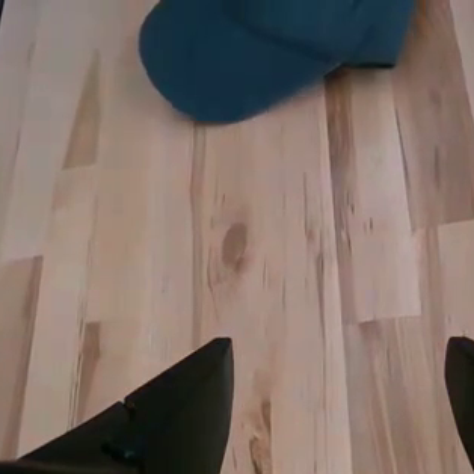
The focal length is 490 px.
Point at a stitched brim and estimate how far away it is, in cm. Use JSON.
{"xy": [224, 73], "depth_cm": 34.4}
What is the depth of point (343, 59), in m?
0.322
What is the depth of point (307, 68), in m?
0.331
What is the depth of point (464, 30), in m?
0.309
